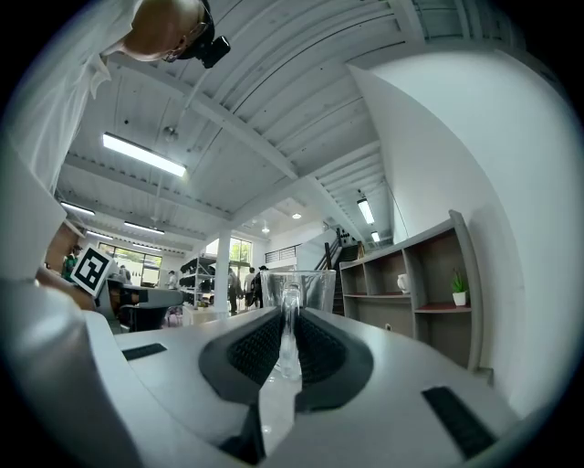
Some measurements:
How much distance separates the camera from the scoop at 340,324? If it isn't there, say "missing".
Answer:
missing
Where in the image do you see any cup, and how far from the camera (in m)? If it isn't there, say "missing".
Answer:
296,292, 0.11 m
